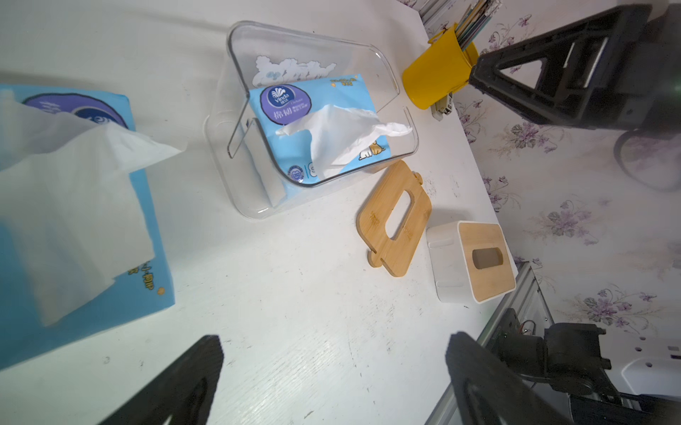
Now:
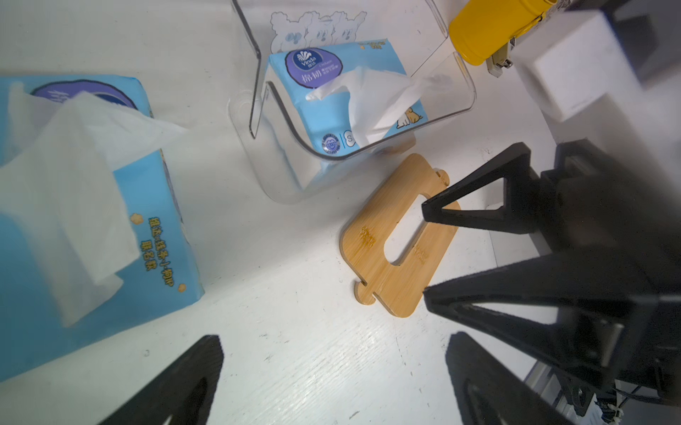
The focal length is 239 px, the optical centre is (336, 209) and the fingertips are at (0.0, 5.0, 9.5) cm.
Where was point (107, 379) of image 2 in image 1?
[63, 387]
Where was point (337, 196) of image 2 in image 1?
[302, 214]
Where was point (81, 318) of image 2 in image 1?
[61, 318]
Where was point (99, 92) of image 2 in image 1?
[90, 106]
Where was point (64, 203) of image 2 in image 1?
[80, 211]
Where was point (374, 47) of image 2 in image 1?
[344, 84]
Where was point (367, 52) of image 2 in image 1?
[338, 89]
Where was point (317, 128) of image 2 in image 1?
[285, 156]
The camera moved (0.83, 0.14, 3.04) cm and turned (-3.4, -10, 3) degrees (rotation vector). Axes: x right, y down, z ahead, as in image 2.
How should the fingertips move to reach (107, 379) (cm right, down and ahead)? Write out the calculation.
Match in image 1: (63, 387)
Lens distortion: small
Without the rotation = (63, 387) rotated by (3.4, 10, -3) degrees = (158, 352)
Shift in x = 158 − 107 = 51 px
Pixels from centre = 158 − 336 = -178 px
Depth = (focal length × move right − pixels from centre × move ahead) ÷ shift = (239 × 0.83 − (-178) × 3.04) ÷ 51 = (198.37 − (-541.12)) ÷ 51 = 739.49 ÷ 51 = 14.5 cm
Right of the camera ≈ -13.9 cm
Down from the camera ≈ 9.7 cm
Offset = (right, down, depth) − fingertips = (-13.9, 9.7, 14.5) − (0.0, 5.0, 9.5) = (-13.9, 4.7, 5.0) cm
If I closed now, would that point be between the fingertips? no
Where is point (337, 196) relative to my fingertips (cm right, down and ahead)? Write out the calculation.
Match in image 1: (302, 214)
Lens distortion: small
Without the rotation = (302, 214) rotated by (3.4, 10, -3) degrees = (344, 200)
Shift in x = 344 − 337 = 7 px, too small to triangulate
Depth by eye ≈ 25.2 cm
Right of the camera = (x − centre x) × depth ÷ focal length = (337 − 336) × 25.2 ÷ 239 = 0.1 cm
Down from the camera = (y − centre y) × depth ÷ focal length = (196 − 209) × 25.2 ÷ 239 = -1.4 cm
Offset = (right, down, depth) − fingertips = (0.1, -1.4, 25.2) − (0.0, 5.0, 9.5) = (0.1, -6.4, 15.7) cm
If I closed now, would that point be between the fingertips? no
